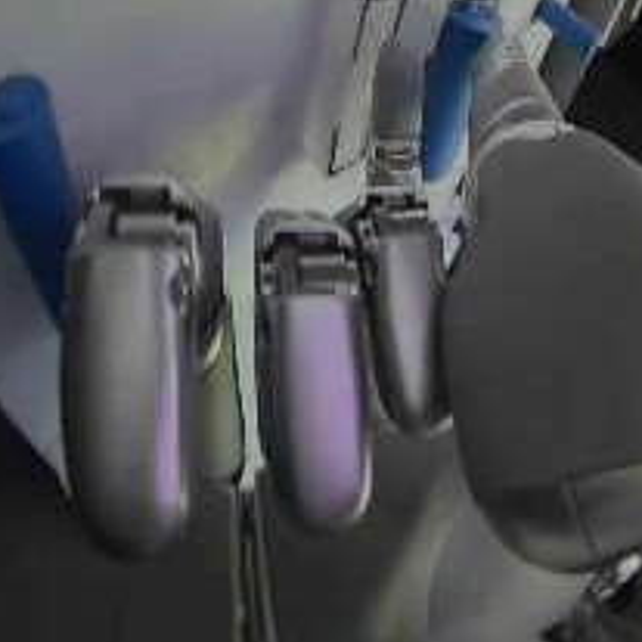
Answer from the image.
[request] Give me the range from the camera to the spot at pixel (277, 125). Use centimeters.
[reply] 12.5 cm
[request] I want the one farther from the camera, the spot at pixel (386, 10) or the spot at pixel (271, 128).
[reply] the spot at pixel (271, 128)
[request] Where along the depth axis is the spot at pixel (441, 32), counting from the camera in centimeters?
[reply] 11.8 cm
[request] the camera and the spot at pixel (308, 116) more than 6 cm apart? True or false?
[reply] true
